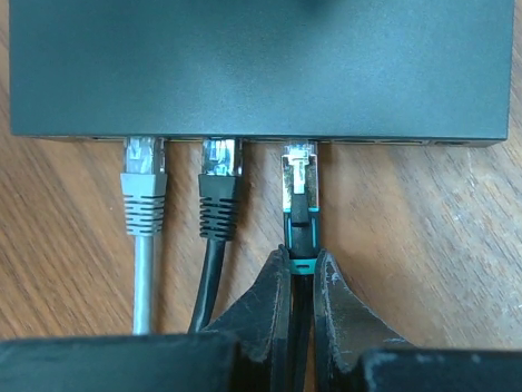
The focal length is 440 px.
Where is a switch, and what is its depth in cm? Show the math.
Location: (266, 33)
Opposite edges: (10, 39), (512, 39)
Apparent size = 512 − 10 = 502 px
Real size ≈ 15.3 cm
Depth = focal length × real size / apparent size = 440 × 15.3 / 502 = 13.4 cm
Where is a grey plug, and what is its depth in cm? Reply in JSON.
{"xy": [145, 185], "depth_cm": 14.9}
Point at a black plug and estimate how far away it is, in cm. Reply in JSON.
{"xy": [220, 185], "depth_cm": 14.4}
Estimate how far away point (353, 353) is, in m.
0.07
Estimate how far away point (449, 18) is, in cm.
11.9
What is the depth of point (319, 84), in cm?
12.7
